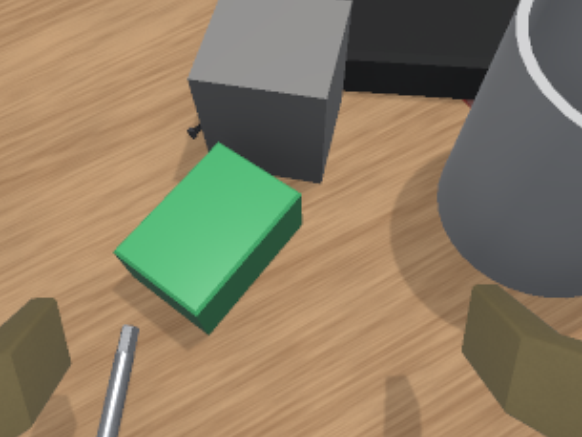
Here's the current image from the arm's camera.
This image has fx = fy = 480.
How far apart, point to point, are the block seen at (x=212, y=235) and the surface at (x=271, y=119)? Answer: 47 millimeters
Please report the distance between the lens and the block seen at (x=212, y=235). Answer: 164 millimeters
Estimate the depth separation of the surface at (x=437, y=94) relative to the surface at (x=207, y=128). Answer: 34 millimeters
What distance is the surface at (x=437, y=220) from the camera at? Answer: 193 millimeters
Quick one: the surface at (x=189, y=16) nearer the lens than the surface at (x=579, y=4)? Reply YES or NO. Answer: NO
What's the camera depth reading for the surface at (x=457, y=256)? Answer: 185 millimeters
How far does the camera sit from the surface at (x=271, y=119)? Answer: 176 millimeters
